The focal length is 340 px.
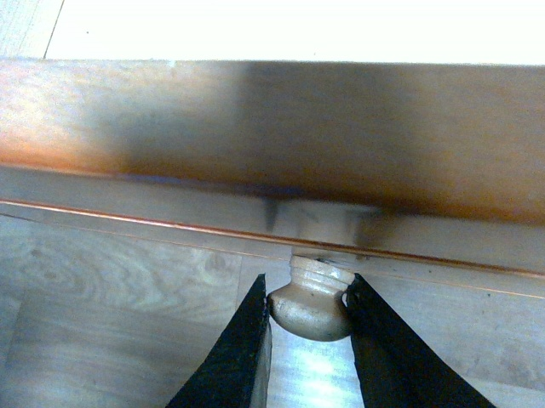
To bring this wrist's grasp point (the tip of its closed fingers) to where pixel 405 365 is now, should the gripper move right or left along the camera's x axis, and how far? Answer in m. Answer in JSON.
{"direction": "right", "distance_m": 0.018}

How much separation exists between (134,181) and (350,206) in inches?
1.60

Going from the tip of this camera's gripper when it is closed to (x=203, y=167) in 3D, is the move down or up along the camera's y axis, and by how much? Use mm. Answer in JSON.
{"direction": "up", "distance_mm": 30}

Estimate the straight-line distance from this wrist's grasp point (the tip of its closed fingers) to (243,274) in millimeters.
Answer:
341

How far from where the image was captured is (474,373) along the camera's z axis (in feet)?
1.209

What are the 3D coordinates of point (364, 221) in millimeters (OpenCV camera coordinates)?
(18, 3, 68)

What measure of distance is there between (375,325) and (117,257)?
1.518 feet

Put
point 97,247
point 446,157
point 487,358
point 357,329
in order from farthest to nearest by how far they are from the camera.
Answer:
1. point 97,247
2. point 487,358
3. point 357,329
4. point 446,157

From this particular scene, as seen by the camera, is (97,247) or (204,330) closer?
(204,330)

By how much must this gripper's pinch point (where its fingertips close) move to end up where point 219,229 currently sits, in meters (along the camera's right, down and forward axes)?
(-0.022, -0.017, -0.010)

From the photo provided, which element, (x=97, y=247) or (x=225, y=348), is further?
(x=97, y=247)

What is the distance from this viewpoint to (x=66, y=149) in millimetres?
62

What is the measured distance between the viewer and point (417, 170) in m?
0.052

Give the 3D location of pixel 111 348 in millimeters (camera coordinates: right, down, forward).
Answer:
(-213, 186, 445)

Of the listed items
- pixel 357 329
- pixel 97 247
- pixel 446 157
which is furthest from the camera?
pixel 97 247

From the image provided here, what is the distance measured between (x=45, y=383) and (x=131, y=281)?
0.594 ft

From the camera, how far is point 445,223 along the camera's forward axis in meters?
0.061

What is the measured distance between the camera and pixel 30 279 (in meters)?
0.497

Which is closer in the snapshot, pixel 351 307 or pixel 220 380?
pixel 220 380

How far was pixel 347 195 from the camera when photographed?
0.060 m

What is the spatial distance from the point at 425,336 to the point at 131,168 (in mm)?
411

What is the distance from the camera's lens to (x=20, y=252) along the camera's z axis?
0.513 meters

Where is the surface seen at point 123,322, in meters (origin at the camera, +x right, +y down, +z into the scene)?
(-0.198, 0.153, 0.448)

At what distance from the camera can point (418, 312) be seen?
0.392 meters

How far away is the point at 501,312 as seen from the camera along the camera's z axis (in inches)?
14.76

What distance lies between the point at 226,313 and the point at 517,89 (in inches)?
16.45

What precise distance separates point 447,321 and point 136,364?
1.265 feet
